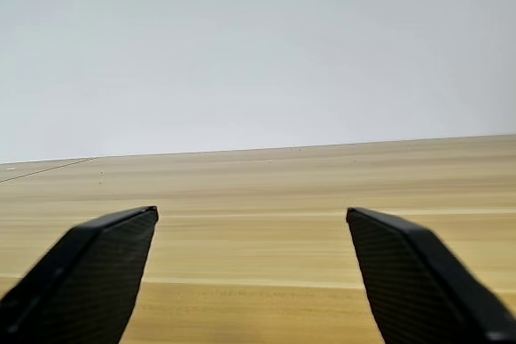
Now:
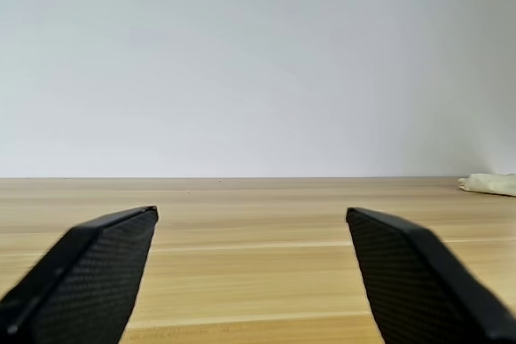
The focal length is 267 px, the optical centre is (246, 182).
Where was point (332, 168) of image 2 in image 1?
[433, 134]
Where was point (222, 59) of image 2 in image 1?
[301, 22]
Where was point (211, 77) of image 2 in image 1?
[289, 44]
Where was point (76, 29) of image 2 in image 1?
[160, 15]
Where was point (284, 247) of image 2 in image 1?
hidden
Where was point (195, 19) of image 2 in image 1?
out of view
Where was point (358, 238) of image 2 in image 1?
on the gripper
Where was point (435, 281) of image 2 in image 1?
on the gripper
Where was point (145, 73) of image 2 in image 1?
[223, 49]
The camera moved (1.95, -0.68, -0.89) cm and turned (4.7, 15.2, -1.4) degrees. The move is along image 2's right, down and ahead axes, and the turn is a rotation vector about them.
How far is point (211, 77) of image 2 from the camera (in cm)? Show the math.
In image 1: (289, 44)
Lens distortion: small
With the camera's turn undone = (289, 44) rotated by (-4.7, -15.2, 1.4) degrees = (220, 72)
Shift in x = 220 - 211 = 9 px, too small to triangulate
Estimated depth ≈ 57.3 cm
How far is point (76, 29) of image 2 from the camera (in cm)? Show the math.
In image 1: (160, 15)
Lens distortion: small
With the camera's turn undone = (160, 15) rotated by (-4.7, -15.2, 1.4) degrees = (84, 22)
Shift in x = 84 - 76 = 8 px, too small to triangulate
Estimated depth ≈ 51.5 cm
